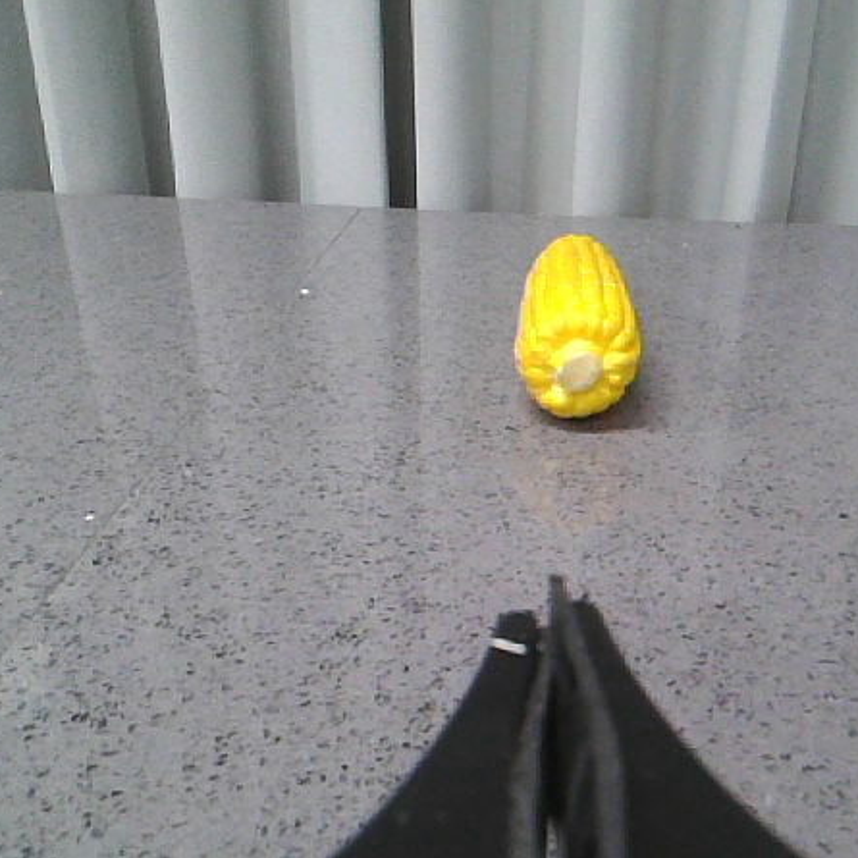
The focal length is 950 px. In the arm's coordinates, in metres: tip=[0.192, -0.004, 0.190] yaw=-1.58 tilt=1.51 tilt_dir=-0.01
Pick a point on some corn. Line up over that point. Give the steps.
Corn: pixel (579, 328)
Spot straight below the gripper: below the picture
Gap right in the picture ≈ 0.012 m
Gap up in the picture ≈ 0.243 m
Picture right, in the arm's axes = (cos(yaw), sin(yaw)) = (cos(-1.58), sin(-1.58)) = (-0.009, -1.000)
Picture up, in the arm's axes = (-sin(yaw), cos(yaw)) = (1.000, -0.009)
Move = gap right × picture right + gap up × picture up = 0.012 × (-0.009, -1.000) + 0.243 × (1.000, -0.009) = (0.243, -0.014) m
New position = tip + move = (0.192, -0.004) + (0.243, -0.014) = (0.435, -0.018) m
Distance to move = √(0.243² + (-0.014)²) = 0.243 m
Lined up to begin with (within 0.02 m)? 0.243 ≥ 0.02, so no
